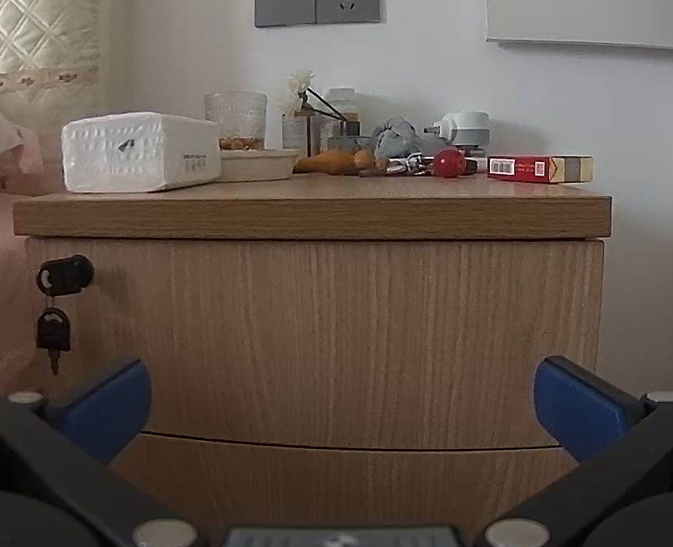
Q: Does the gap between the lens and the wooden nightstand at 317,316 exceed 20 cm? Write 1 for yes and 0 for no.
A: 1
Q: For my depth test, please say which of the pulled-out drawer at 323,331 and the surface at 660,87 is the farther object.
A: pulled-out drawer not found
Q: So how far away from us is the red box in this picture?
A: ~46.7 cm
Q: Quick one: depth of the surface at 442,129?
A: ~73.7 cm
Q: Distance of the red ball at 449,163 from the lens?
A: ~56.5 cm
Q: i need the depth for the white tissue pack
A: ~42.4 cm
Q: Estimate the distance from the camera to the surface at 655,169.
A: ~73.0 cm
